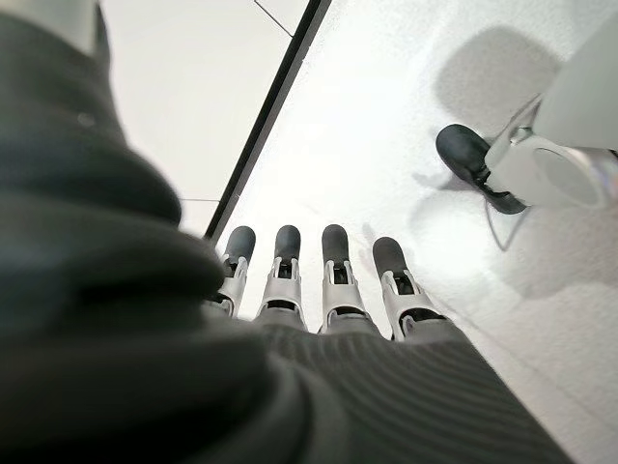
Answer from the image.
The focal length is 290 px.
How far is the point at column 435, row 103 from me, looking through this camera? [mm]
Roughly 529 mm.
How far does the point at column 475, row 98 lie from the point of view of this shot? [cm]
It's roughly 49.9 cm from the lens.
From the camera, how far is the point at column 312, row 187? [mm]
Around 664 mm.
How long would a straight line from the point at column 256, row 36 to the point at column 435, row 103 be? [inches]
Around 13.7 in.
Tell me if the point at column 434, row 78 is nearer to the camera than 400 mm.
No
